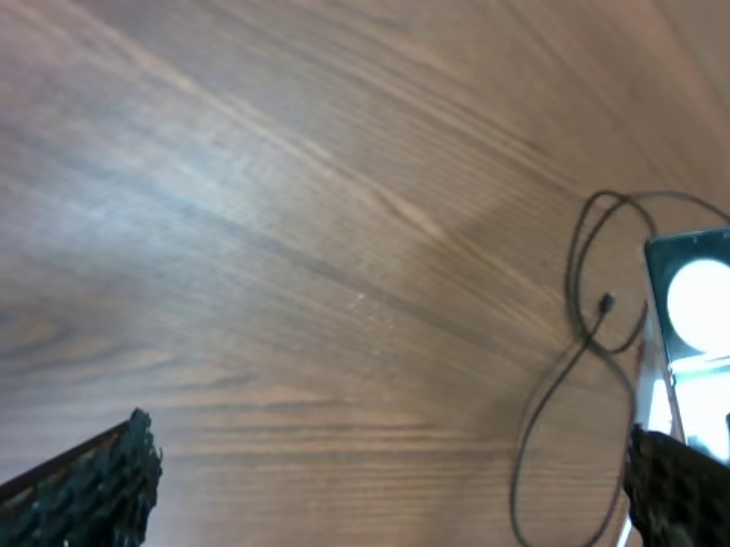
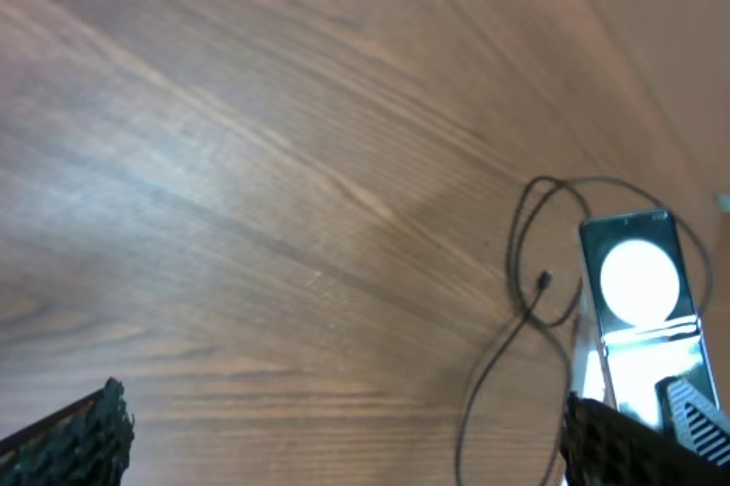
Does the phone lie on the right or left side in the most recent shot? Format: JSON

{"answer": "right"}

